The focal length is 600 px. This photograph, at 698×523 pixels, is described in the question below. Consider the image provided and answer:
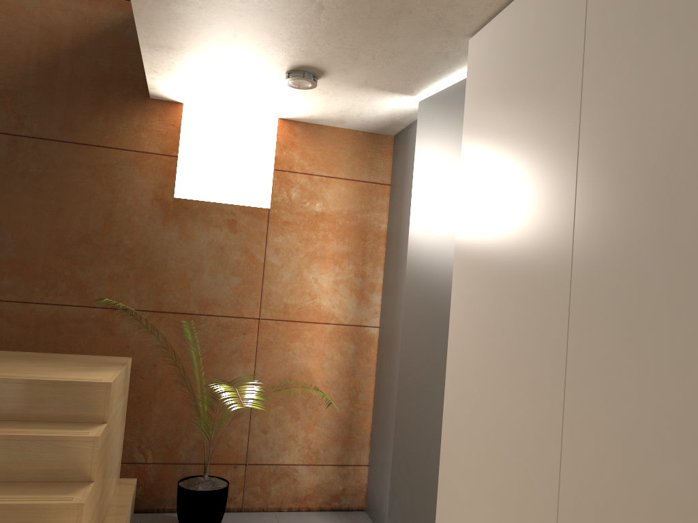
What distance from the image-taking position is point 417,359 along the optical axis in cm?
308

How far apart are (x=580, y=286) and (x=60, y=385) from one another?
7.17ft

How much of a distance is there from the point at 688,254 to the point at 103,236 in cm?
322

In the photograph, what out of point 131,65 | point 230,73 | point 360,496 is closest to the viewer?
point 230,73

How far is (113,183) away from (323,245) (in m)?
1.35

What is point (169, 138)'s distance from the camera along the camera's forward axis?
12.4ft

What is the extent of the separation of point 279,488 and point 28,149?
2573 millimetres

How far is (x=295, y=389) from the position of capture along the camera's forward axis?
391 cm

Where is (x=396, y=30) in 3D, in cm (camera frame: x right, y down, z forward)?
(20, -98, 255)

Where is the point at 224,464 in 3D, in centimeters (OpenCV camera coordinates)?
(-78, 127, 377)

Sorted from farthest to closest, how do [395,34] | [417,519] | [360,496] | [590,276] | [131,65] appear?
[360,496]
[131,65]
[417,519]
[395,34]
[590,276]

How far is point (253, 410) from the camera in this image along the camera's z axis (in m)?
3.83

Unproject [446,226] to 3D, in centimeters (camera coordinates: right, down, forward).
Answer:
(48, -17, 296)

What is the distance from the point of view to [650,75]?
1482 mm

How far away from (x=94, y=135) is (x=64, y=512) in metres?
2.29

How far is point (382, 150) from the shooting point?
13.5 feet

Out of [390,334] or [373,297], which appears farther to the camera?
[373,297]

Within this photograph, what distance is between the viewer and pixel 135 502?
11.9 feet

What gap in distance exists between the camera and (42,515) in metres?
2.15

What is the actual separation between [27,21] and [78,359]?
203 cm

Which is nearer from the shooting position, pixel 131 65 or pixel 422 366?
pixel 422 366

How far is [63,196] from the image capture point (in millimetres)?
3599
